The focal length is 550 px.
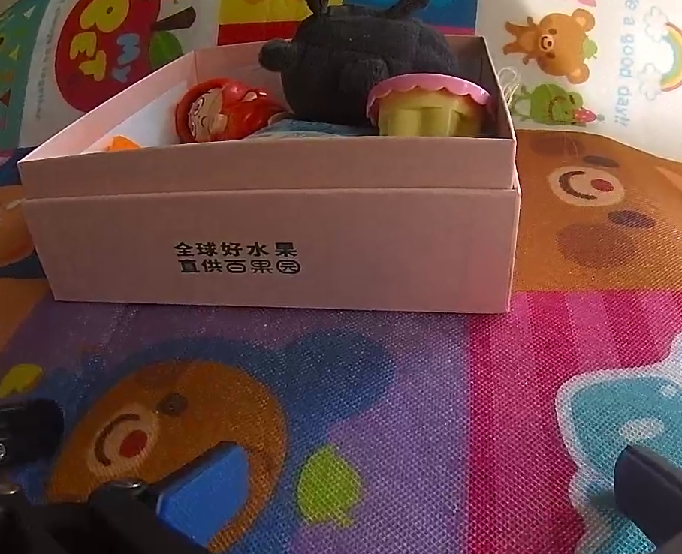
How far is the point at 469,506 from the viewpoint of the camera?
139mm

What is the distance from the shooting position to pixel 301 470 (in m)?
0.156

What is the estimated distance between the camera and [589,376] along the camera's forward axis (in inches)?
6.76

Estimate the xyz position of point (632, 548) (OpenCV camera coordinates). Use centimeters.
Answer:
(7.4, 7.1, 11.9)

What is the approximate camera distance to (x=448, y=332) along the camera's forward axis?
0.199 m

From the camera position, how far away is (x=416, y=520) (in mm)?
138

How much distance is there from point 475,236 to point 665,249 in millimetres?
111

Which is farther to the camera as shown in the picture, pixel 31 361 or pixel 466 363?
pixel 31 361

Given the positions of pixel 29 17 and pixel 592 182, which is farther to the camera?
pixel 29 17

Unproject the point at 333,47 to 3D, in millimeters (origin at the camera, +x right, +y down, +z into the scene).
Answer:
(-6, -108, 249)

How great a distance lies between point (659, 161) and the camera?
13.52 inches

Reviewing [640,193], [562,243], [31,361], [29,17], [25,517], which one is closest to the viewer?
[25,517]

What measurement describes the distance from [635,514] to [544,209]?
18.1 cm

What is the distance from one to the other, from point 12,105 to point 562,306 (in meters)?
0.506

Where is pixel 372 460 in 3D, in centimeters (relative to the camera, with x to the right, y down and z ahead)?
(0.8, 5.3, 15.6)

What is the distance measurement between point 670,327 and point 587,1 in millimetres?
289

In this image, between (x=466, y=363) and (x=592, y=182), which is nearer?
(x=466, y=363)

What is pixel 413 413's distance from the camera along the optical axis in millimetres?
170

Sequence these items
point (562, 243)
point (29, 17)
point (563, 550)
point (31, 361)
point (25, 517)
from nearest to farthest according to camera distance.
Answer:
point (25, 517)
point (563, 550)
point (31, 361)
point (562, 243)
point (29, 17)

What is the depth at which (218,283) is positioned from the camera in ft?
0.705

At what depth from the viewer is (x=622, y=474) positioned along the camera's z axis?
4.76 inches

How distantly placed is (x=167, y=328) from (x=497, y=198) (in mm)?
134

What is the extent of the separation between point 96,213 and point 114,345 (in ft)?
0.171
